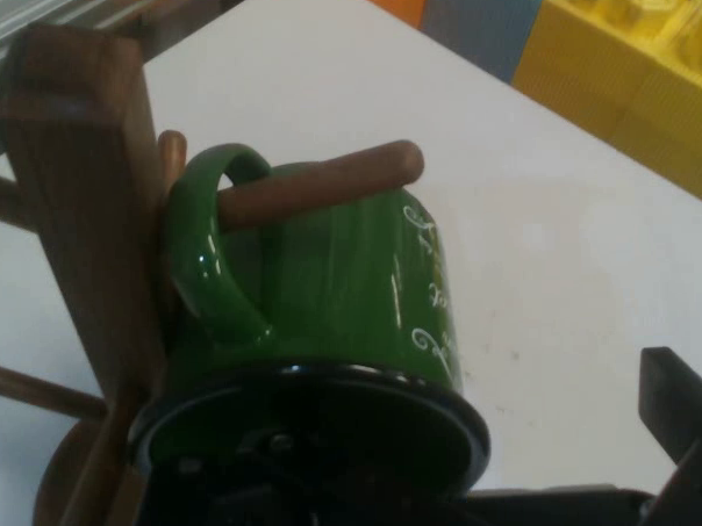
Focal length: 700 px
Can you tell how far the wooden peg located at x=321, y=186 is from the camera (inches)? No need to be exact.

6 in

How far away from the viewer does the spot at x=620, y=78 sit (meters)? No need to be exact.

0.94 m

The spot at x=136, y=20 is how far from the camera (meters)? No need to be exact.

0.85 m

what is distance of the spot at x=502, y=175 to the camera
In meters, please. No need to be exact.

0.55 m

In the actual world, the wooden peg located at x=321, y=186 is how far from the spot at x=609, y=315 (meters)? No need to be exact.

0.39 m

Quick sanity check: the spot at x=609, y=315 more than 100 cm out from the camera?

no

